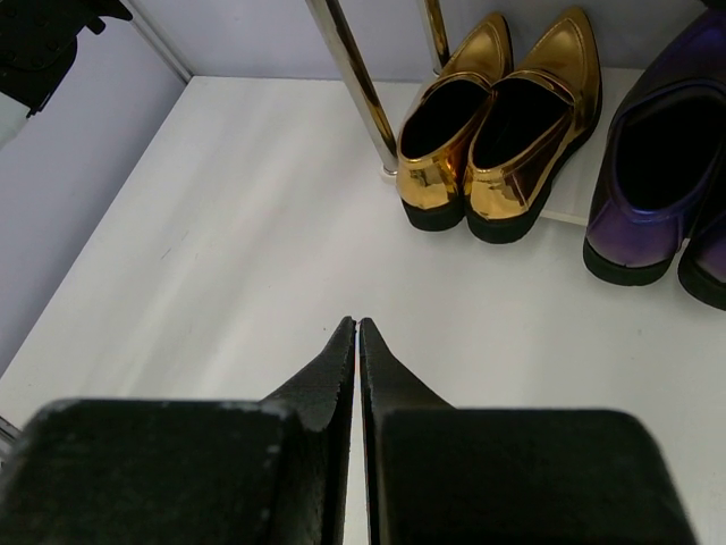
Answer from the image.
Operator: For the log: distance between the point at (69, 174) and the gold loafers at pixel (499, 124)? Answer in a sentence.
Robot: As the crow flies, the point at (69, 174) to the gold loafers at pixel (499, 124) is 733 mm.
Operator: For the log: distance between the point at (473, 61) and the point at (64, 200)? Answer in a sentence.
Robot: As the crow flies, the point at (473, 61) to the point at (64, 200) is 715 mm.
Operator: For the log: distance between the point at (650, 301) and the point at (7, 219)? Answer in a sentence.
Robot: As the crow flies, the point at (650, 301) to the point at (7, 219) is 906 mm.
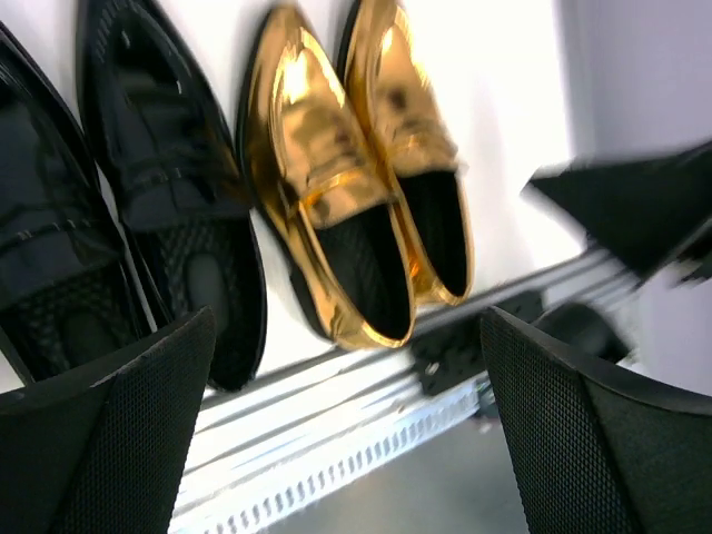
Operator: For the log: distance between the point at (433, 129) and the point at (638, 104)? Answer in a sentence.
Robot: As the crow flies, the point at (433, 129) to the point at (638, 104) is 391 mm.
Operator: For the log: distance between the gold loafers at pixel (356, 200) and the point at (186, 27)? Answer in a sentence.
Robot: As the crow flies, the gold loafers at pixel (356, 200) to the point at (186, 27) is 193 mm.
Operator: For the log: distance between the point at (367, 53) and the point at (524, 105)? Answer in a sentence.
Robot: As the crow flies, the point at (367, 53) to the point at (524, 105) is 241 mm.
